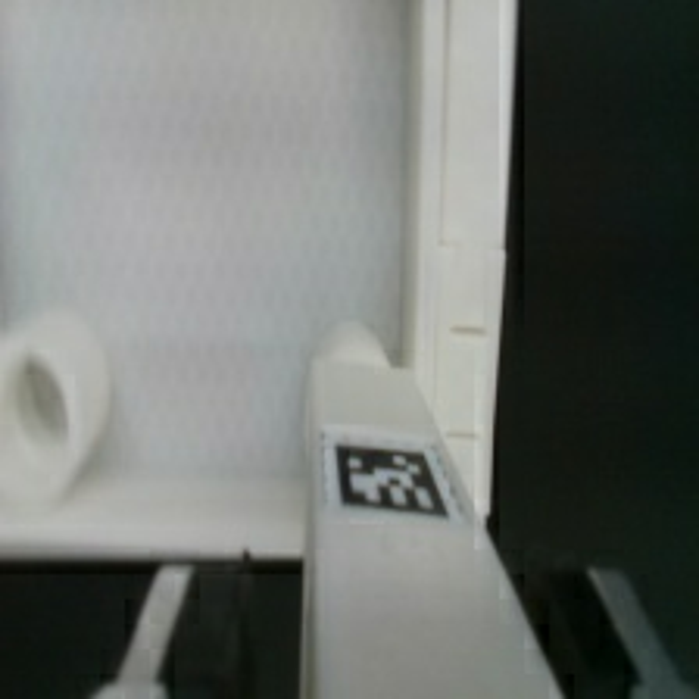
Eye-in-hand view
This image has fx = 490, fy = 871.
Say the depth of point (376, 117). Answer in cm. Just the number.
17
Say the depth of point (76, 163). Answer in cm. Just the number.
16
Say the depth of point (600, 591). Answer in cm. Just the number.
9
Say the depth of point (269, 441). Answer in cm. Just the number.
18
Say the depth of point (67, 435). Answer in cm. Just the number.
17
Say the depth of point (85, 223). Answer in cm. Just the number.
17
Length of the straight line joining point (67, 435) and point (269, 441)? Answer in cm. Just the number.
7
